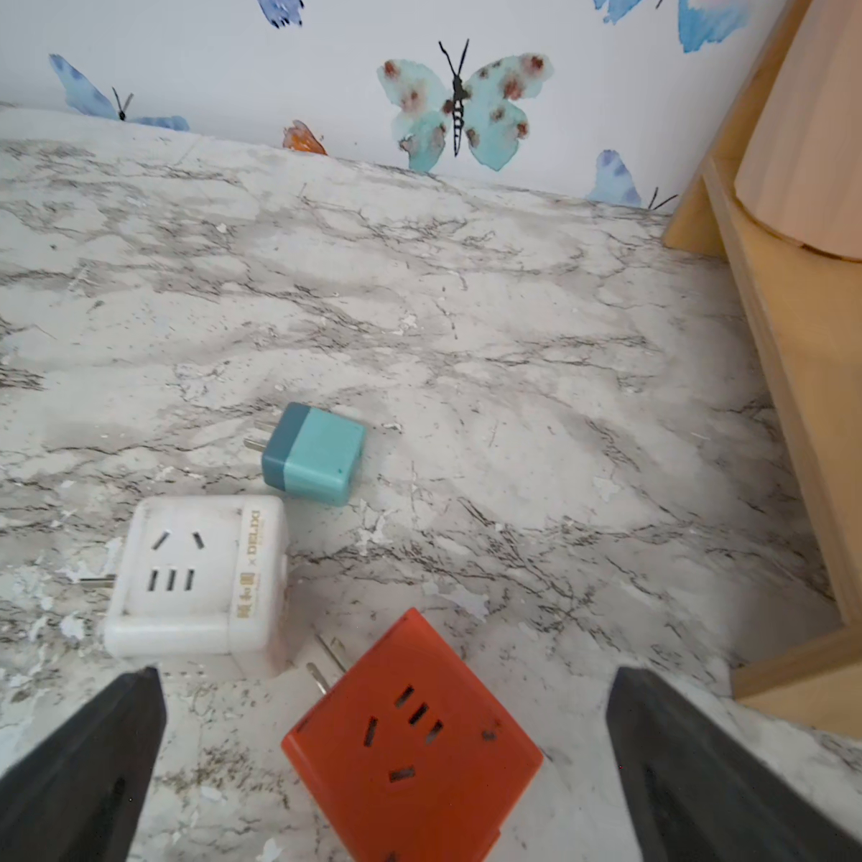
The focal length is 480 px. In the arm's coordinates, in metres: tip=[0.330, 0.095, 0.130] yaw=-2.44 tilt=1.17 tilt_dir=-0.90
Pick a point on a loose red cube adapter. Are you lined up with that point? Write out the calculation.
Loose red cube adapter: pixel (413, 739)
Spot straight below the gripper: (357, 758)
Offset right in the picture ≈ 0.017 m
Offset up in the picture ≈ 0.004 m
Picture right, in the arm's axes = (cos(yaw), sin(yaw)) = (cos(-2.44), sin(-2.44)) = (-0.764, -0.645)
Picture up, in the arm's axes = (-sin(yaw), cos(yaw)) = (0.645, -0.764)
Move = offset right × picture right + offset up × picture up = 0.017 × (-0.764, -0.645) + 0.004 × (0.645, -0.764) = (-0.010, -0.014) m
New position = tip + move = (0.330, 0.095) + (-0.010, -0.014) = (0.320, 0.081) m
Length of the move = √((-0.010)² + (-0.014)²) = 0.017 m
Lined up (within 0.02 m)? 0.017 < 0.02, so yes
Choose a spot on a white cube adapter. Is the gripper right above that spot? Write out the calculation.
White cube adapter: pixel (202, 577)
Spot straight below the gripper: (357, 758)
Offset right in the picture ≈ -0.058 m
Offset up in the picture ≈ 0.051 m
Picture right, in the arm's axes = (cos(yaw), sin(yaw)) = (cos(-2.44), sin(-2.44)) = (-0.764, -0.645)
Picture up, in the arm's axes = (-sin(yaw), cos(yaw)) = (0.645, -0.764)
Move = offset right × picture right + offset up × picture up = -0.058 × (-0.764, -0.645) + 0.051 × (0.645, -0.764) = (0.077, -0.002) m
New position = tip + move = (0.330, 0.095) + (0.077, -0.002) = (0.407, 0.093) m
Length of the move = √(0.077² + (-0.002)²) = 0.077 m
Lined up (within 0.02 m)? 0.077 ≥ 0.02, so no
